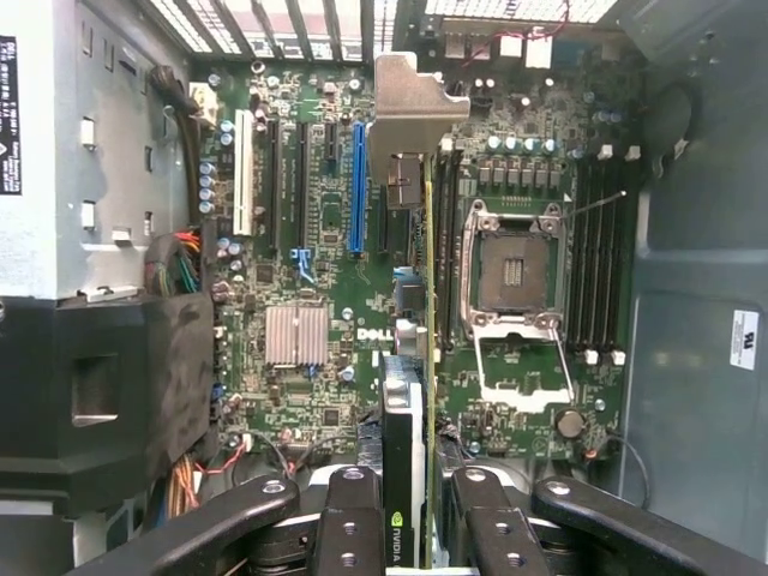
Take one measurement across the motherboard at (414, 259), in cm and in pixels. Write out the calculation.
Real span ≈ 31.0 cm
Endpoints: (209, 271), (631, 248)
Span in pixels = sqrt((631 - 209)^2 + (271 - 248)^2) = 423 px
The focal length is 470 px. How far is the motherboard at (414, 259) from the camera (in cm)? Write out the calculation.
Depth = focal length * real span / span in pixels = 470 * 31.0 / 423 = 34.4 cm
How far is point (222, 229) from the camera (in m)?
0.340
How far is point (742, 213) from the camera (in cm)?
25.4
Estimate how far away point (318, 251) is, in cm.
34.6
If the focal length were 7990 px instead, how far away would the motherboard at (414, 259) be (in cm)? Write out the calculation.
Depth = focal length * real span / span in pixels = 7990 * 31.0 / 423 = 585.6 cm
